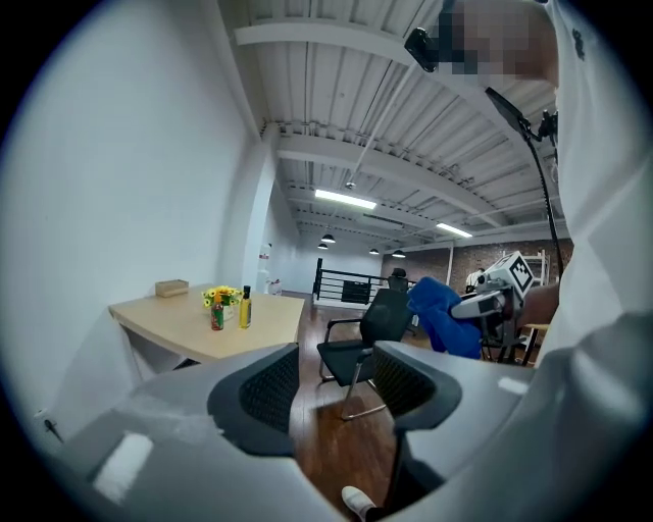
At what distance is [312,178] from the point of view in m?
3.16

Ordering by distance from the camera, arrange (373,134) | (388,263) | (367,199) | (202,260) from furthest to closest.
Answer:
(388,263)
(367,199)
(373,134)
(202,260)

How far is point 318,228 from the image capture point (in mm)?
5037

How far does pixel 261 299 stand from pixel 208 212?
3.060ft

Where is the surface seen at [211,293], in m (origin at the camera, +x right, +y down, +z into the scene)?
(-0.552, 0.146, 0.611)

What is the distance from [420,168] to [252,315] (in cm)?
296.2

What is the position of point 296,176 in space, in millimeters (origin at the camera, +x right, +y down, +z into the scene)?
(-741, -1900, 3137)

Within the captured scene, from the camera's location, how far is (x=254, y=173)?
1.61m

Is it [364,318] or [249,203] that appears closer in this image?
[364,318]

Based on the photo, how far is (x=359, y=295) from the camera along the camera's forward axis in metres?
4.35

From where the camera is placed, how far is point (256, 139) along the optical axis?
5.049 ft

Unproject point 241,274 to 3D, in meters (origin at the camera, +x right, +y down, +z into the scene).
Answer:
(-1.001, 0.146, 1.604)

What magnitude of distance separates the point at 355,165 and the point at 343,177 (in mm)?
1040

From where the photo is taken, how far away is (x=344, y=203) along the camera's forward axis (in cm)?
388.8

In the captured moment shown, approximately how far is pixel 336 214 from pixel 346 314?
2993mm

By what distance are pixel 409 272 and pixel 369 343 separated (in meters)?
5.16

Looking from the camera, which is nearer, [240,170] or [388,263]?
[240,170]

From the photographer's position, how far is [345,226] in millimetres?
5015

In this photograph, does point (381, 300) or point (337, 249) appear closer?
point (381, 300)

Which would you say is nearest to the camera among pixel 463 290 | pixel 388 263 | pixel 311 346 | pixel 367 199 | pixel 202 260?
pixel 202 260

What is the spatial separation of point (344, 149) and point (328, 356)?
8.274ft

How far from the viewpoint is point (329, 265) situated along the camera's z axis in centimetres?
510.3

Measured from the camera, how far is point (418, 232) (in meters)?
4.68
